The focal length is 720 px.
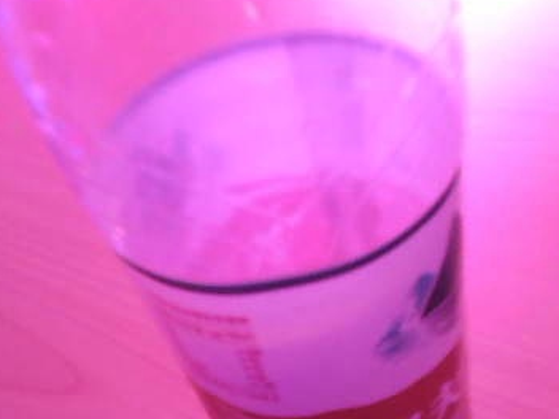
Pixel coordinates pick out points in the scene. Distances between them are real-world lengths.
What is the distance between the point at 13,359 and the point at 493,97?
0.762 feet

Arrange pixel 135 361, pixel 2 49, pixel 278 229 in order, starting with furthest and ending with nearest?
pixel 2 49
pixel 135 361
pixel 278 229

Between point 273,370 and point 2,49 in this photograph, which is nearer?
point 273,370

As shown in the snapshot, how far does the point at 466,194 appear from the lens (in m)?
0.292

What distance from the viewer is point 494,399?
225 mm

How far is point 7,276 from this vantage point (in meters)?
0.314

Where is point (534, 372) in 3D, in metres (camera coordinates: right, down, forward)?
(0.083, 0.053, 0.229)

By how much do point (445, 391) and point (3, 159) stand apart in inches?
11.55

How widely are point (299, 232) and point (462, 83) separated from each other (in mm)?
236

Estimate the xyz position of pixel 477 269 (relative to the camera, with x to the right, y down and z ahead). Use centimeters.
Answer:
(7.3, 2.2, 26.3)

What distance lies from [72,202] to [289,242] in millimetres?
255

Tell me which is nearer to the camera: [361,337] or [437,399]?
[361,337]

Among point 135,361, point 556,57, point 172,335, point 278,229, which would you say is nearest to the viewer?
point 278,229

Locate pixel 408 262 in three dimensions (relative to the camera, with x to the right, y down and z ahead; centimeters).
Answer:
(2.0, 0.8, 11.1)

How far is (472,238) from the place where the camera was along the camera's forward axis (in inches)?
10.78

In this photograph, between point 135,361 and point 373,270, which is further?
point 135,361

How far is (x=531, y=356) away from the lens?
233 mm

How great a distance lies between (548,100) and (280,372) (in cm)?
24.6

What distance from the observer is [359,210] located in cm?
10.4

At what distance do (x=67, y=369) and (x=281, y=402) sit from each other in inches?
6.53

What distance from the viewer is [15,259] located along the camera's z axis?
0.320 metres

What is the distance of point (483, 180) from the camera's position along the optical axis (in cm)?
29.5

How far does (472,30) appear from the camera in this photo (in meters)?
0.370
